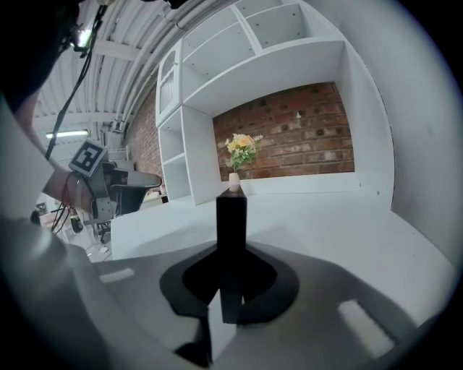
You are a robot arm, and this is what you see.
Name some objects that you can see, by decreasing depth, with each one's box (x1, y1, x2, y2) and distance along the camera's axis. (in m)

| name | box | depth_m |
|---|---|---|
| white shelf unit | [159, 106, 223, 205] | 0.478 |
| white vase with flowers | [225, 134, 263, 192] | 0.412 |

